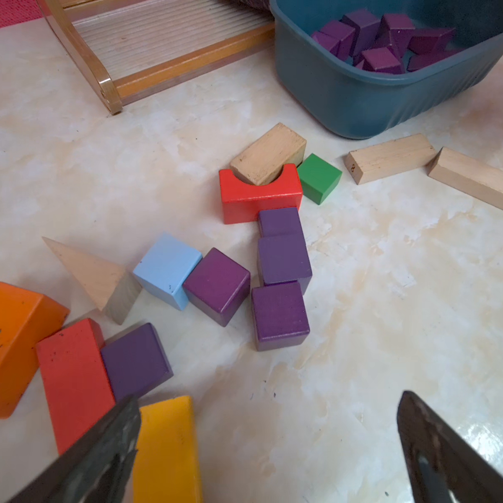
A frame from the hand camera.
Up-down offset from the TCP line to the yellow block at (166, 444), per the wrist camera? A rough figure will do.
Answer: 6 cm down
Measured only along the gripper's pointing direction, how far away from the fingertips is the red block at (72, 379)? A rough figure will do.
Answer: approx. 4 cm
How far across, left or right, is the red block at (72, 379) from the jaws? A rough figure will do.
Answer: 10 cm to the left
In this wrist-cam shot, is the yellow block at (166, 444) right of the fingers? Write 1 for yes and 0 for no.
Answer: 0
Give the distance from the end effector fingertips to the purple cube at (279, 313). A rough figure will do.
Answer: approx. 6 cm
Suppose you drive the end effector forward by 0.85 cm. Would you still come up short of the yellow block at (166, 444)? Write 1 for yes and 0 for no.
Answer: 1
